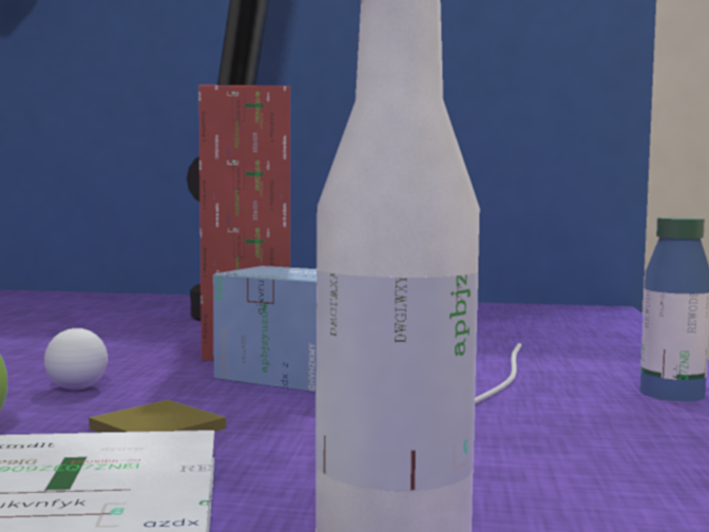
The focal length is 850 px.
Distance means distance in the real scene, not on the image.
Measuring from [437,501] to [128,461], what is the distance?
0.539 feet

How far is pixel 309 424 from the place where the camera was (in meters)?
0.517

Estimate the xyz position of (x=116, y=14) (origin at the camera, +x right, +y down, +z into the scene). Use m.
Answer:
(-0.298, -0.315, 1.056)

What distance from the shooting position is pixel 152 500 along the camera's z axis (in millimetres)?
349

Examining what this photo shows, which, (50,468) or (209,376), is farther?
(209,376)

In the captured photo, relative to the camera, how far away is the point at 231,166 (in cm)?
67.9

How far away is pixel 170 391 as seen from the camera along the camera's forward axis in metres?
0.592

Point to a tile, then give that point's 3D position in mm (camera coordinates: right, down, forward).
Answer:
(157, 419), at (-116, 90, 497)

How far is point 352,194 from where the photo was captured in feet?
0.974

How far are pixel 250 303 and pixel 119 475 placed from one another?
244 millimetres

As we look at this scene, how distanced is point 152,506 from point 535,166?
2.522ft

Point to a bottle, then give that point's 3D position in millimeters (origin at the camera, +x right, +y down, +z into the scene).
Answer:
[676,312], at (215, 31, 582)

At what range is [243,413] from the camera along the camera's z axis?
540 mm

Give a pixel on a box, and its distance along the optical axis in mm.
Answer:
[242, 186], 681 mm

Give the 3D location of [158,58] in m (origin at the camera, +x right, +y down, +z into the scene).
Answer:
(-0.244, -0.259, 1.056)

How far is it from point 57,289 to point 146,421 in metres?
0.667

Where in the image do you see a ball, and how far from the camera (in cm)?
(75, 359), 57.1 cm

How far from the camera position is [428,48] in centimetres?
30.2

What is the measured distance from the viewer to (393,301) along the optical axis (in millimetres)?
293

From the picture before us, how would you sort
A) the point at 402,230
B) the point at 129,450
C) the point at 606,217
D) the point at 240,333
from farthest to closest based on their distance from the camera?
the point at 606,217, the point at 240,333, the point at 129,450, the point at 402,230

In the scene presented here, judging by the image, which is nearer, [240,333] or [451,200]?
[451,200]
